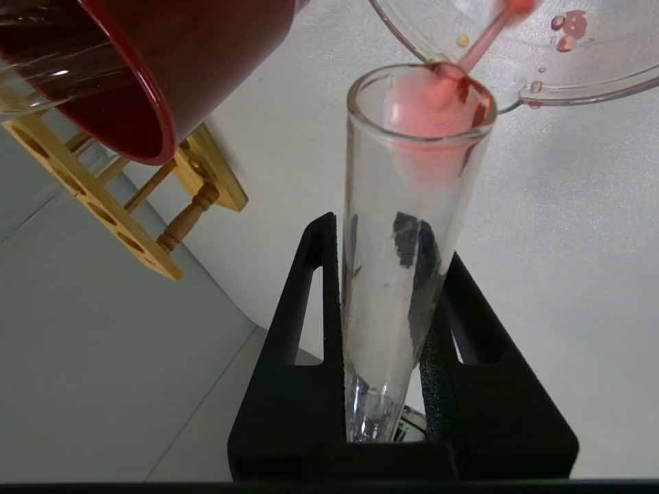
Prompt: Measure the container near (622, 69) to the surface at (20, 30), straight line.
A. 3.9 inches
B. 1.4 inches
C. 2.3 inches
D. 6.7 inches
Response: D

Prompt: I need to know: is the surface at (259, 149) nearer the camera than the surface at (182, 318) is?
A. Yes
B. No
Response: A

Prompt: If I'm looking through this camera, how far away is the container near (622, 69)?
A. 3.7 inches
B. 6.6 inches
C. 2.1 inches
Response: A

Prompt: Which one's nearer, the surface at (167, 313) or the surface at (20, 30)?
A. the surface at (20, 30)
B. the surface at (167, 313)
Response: A

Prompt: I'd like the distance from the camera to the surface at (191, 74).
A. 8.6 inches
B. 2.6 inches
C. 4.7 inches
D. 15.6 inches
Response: C

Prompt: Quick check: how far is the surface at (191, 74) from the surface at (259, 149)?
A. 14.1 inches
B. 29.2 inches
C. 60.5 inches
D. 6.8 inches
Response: D

